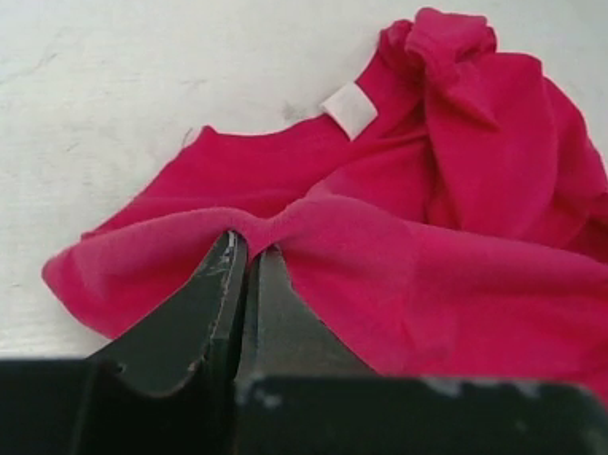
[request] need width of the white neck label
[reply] 2.8 cm
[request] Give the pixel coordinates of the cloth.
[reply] (x=481, y=253)
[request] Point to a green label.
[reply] This photo doesn't show any green label.
